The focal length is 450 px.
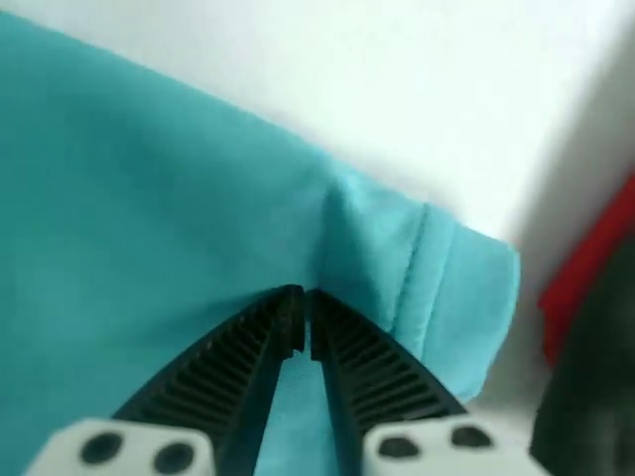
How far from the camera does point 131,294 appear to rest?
0.423ft

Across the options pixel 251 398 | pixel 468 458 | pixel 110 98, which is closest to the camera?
pixel 468 458

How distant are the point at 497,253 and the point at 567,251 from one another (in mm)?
24

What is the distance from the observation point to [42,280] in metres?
0.125

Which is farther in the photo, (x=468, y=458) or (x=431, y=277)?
(x=431, y=277)

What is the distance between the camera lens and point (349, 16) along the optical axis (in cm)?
12.5

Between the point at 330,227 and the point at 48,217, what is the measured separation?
0.253 ft

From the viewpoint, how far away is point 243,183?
126 millimetres

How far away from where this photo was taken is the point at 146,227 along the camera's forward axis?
0.416ft

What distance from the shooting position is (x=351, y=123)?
0.128m

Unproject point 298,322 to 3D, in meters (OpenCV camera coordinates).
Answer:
(-0.008, 0.024, 0.125)

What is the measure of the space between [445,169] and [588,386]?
0.220ft

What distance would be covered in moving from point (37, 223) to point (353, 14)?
10.4 centimetres

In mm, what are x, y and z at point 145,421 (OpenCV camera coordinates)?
(-33, 33, 80)

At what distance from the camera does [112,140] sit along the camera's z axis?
12.1 cm

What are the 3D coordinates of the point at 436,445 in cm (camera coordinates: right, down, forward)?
(1.7, 3.3, 7.2)

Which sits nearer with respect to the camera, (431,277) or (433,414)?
(433,414)

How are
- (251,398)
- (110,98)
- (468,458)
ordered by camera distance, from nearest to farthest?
(468,458) → (251,398) → (110,98)

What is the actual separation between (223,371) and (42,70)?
92mm

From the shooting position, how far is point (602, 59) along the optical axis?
0.430ft

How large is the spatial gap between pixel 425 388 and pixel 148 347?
83 mm

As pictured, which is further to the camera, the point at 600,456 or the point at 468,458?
the point at 600,456

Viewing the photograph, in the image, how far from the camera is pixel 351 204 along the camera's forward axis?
123 millimetres
